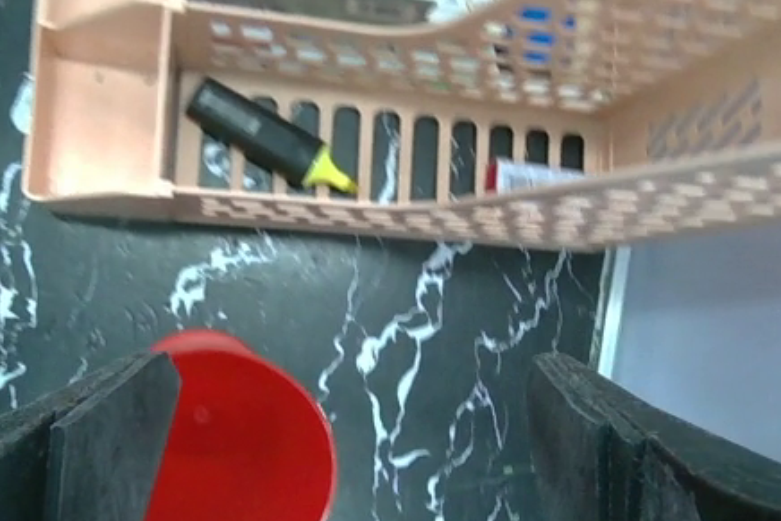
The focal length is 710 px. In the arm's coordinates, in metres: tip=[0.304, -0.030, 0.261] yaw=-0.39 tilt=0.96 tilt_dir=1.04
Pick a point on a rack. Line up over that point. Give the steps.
Rack: pixel (735, 56)
Going straight down, the gripper lands at: (262, 346)
Gap right in the picture ≈ 0.201 m
Gap up in the picture ≈ 0.132 m
Picture right, in the arm's axes = (cos(yaw), sin(yaw)) = (cos(-0.39), sin(-0.39)) = (0.925, -0.380)
Picture up, in the arm's axes = (-sin(yaw), cos(yaw)) = (0.380, 0.925)
Move = gap right × picture right + gap up × picture up = 0.201 × (0.925, -0.380) + 0.132 × (0.380, 0.925) = (0.236, 0.046) m
Target = tip + move = (0.304, -0.030) + (0.236, 0.046) = (0.540, 0.016) m
Length of the move = √(0.236² + 0.046²) = 0.240 m
Lined up to begin with (within 0.02 m)? 0.240 ≥ 0.02, so no
